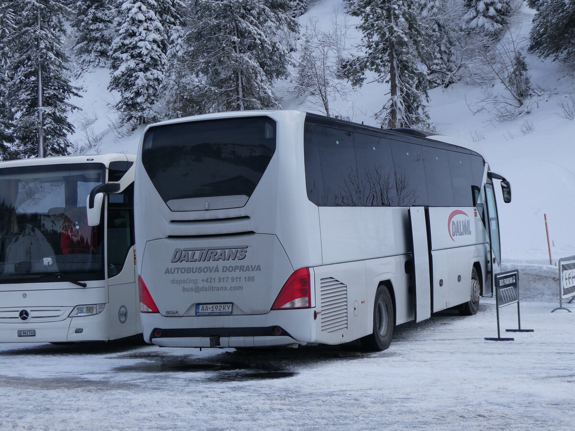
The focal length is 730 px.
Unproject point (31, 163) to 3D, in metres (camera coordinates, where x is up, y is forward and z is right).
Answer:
(0.87, 11.98, -4.23)

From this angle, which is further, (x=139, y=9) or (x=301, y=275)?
(x=139, y=9)

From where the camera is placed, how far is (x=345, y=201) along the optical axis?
992cm

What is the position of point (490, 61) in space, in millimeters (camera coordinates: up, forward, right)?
(9103, 42875, 11990)

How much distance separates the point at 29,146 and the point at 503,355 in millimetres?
42598

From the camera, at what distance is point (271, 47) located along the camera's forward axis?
41531 mm

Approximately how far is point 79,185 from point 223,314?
4046 mm

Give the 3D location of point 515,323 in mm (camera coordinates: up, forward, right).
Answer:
(-1974, 13312, 4189)

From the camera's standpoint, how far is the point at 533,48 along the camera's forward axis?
41875 mm

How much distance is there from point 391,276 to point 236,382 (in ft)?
11.8

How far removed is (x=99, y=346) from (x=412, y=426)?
8.54 meters

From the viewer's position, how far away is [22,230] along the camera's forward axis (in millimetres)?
11750

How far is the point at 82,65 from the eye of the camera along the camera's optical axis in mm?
69000

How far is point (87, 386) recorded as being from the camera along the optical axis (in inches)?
333

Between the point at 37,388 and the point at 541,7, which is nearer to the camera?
the point at 37,388

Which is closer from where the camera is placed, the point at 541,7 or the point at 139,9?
the point at 541,7

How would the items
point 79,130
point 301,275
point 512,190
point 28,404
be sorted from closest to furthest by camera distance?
point 28,404
point 301,275
point 512,190
point 79,130

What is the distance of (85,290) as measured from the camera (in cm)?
1134

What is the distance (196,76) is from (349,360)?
106 feet

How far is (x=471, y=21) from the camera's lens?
4616 centimetres

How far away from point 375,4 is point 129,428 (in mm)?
32032

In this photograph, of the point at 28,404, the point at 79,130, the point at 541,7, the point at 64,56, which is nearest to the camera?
the point at 28,404

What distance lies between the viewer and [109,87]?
52406mm
